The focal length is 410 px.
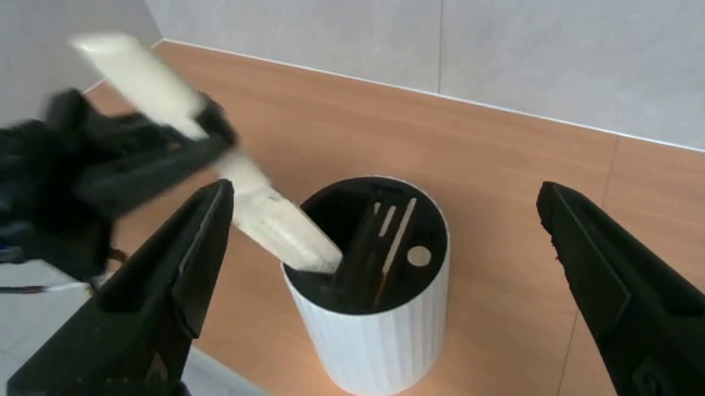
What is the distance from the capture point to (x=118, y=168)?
23.6cm

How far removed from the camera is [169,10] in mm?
1011

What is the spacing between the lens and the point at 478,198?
0.64m

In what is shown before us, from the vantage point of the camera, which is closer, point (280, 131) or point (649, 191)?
point (649, 191)

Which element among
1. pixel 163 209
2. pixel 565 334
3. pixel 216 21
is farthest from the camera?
pixel 216 21

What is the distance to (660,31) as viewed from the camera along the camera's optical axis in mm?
518

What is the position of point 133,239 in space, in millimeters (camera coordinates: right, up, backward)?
(-350, -66, -654)

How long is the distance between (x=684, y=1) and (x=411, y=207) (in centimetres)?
44.1

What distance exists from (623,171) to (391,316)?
49.9 cm

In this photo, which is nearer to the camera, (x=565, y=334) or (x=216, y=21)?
(x=565, y=334)

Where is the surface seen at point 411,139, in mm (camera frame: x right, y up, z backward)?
(109, 108, -753)

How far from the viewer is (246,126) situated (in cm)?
84.4

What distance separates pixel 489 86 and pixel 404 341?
1.637 feet

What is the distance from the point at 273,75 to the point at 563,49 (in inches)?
23.36

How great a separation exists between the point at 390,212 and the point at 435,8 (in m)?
0.44

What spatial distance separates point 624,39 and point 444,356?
0.48 meters

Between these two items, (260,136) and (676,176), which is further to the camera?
(260,136)

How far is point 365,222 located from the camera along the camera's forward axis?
0.36m

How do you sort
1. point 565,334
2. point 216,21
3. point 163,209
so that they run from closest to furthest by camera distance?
point 565,334 → point 163,209 → point 216,21

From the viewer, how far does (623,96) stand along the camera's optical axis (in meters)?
0.60

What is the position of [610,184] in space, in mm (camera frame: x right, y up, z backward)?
(391, 21, -612)

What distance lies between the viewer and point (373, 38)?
2.481 ft

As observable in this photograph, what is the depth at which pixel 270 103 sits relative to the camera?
0.87 metres
